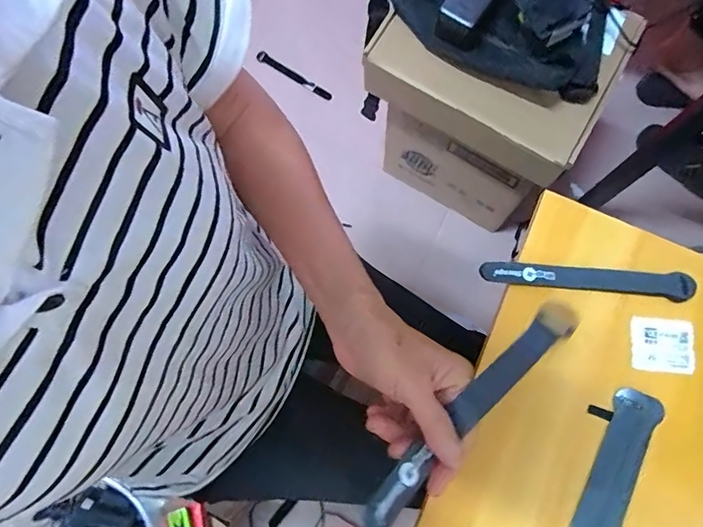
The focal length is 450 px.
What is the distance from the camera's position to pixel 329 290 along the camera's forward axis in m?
0.308

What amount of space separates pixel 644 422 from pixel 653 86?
99.5cm

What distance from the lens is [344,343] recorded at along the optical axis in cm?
29.5

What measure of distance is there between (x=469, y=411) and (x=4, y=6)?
11.55 inches

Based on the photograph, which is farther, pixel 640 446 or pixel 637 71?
pixel 637 71

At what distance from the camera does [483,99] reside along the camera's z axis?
631mm

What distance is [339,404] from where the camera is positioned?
1.804 ft

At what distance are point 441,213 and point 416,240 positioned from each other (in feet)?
0.273

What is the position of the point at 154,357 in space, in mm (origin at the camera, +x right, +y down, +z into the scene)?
(-107, 53, 257)

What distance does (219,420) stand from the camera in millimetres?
388

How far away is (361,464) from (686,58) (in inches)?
42.78

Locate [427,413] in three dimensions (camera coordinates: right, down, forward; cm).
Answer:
(4.8, 9.2, 26.7)

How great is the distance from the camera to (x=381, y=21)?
2.205 feet

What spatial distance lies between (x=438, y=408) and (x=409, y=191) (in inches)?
32.41

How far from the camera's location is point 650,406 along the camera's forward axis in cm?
37.2

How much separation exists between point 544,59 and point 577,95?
2.63 inches

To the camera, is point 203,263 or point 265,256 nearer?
point 203,263

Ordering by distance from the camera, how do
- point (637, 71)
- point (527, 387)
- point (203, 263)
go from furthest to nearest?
point (637, 71), point (527, 387), point (203, 263)

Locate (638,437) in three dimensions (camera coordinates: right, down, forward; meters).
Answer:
(0.255, 0.154, 0.369)

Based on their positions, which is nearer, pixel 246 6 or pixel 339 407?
pixel 246 6

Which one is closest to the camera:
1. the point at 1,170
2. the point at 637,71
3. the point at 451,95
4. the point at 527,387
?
the point at 1,170

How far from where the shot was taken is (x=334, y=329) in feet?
0.998

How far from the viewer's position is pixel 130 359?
0.241 meters
